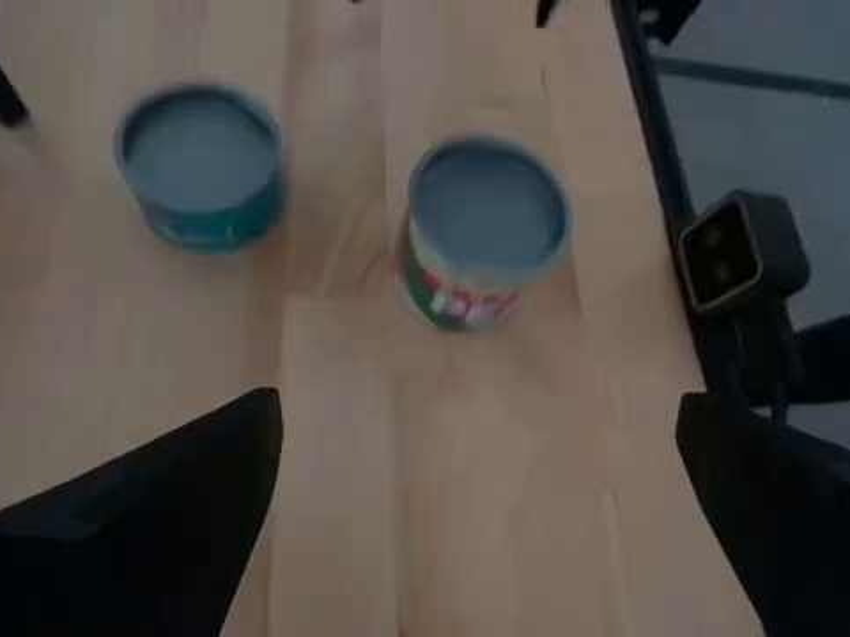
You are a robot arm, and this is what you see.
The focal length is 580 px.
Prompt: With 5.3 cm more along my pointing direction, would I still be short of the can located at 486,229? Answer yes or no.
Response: yes

